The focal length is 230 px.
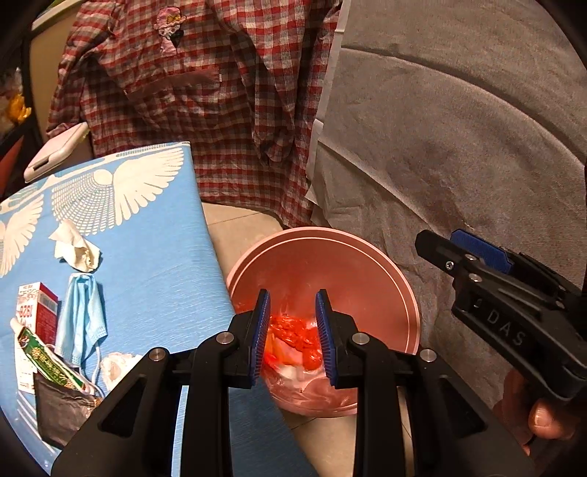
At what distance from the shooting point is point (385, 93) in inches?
9.71

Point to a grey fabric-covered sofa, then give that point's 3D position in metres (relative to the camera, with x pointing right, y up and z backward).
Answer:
(459, 147), at (0.182, 0.101, -0.184)

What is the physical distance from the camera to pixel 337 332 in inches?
3.28

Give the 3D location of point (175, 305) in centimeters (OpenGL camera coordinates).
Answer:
(-10.3, -5.7, -17.2)

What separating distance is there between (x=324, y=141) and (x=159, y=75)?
47.9 centimetres

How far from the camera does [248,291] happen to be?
0.300 meters

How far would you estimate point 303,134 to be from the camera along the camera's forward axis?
17.62 inches

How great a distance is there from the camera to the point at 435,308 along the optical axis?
263 mm

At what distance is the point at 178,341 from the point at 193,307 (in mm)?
33

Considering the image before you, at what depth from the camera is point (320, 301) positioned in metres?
0.109

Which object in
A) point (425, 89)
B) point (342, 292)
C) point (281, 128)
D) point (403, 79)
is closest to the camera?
point (425, 89)

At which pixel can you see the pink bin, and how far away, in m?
[411, 294], 0.274 m

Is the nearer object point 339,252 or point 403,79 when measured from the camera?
point 403,79

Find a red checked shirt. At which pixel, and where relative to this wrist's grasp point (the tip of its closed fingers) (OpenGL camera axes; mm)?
(206, 92), offset (-212, 390, -301)

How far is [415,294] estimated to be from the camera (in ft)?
0.966

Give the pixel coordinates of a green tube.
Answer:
(51, 363)

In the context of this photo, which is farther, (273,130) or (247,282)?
(273,130)

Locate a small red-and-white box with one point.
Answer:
(39,305)

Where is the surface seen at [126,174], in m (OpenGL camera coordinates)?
(-0.270, 0.104, -0.279)

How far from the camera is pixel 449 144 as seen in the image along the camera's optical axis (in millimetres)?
194

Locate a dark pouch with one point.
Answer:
(59,411)

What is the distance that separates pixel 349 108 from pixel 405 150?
127 mm

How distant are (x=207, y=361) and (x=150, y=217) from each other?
0.780 feet
